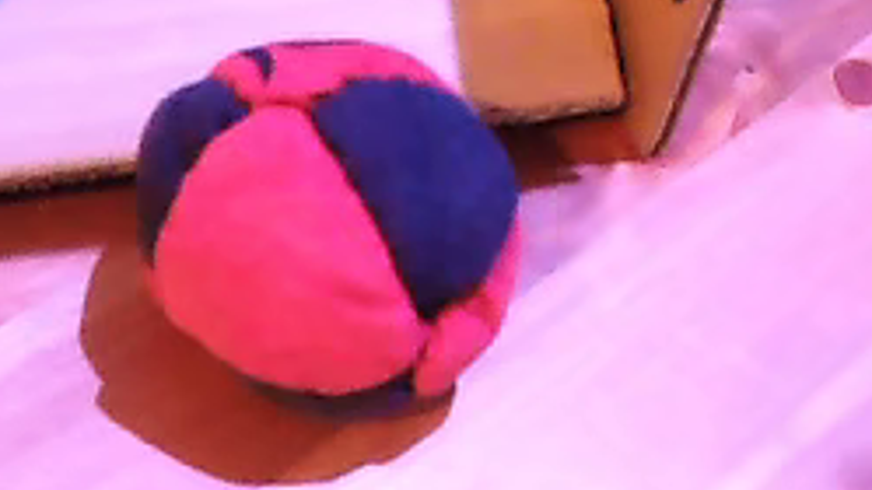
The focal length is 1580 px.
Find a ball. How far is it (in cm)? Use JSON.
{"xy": [327, 197], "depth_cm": 21.2}
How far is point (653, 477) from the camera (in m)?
0.254
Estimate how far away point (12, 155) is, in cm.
24.6
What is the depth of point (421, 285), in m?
0.217
